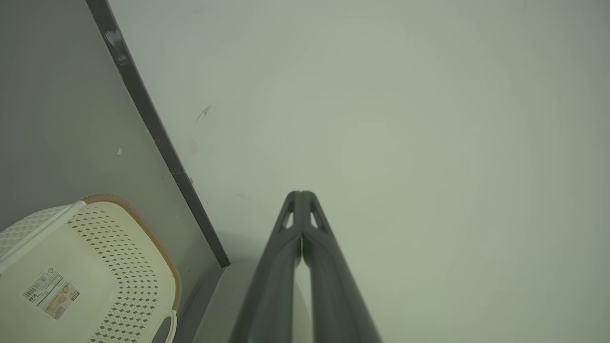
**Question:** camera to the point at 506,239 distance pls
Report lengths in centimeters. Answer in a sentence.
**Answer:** In camera coordinates, the point at 506,239 has a depth of 62.9 cm.

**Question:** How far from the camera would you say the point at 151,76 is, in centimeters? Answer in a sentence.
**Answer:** In this image, the depth of the point at 151,76 is roughly 52.0 cm.

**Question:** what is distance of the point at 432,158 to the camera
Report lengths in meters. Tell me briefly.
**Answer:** The point at 432,158 sits 0.540 m from the camera.

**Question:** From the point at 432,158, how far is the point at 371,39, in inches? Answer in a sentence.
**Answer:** The direct distance between the point at 432,158 and the point at 371,39 works out to 11.9 in.

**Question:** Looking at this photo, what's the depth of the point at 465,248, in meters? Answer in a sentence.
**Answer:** The z-distance from the camera to the point at 465,248 is 0.664 m.

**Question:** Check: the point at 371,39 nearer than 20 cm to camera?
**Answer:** nope

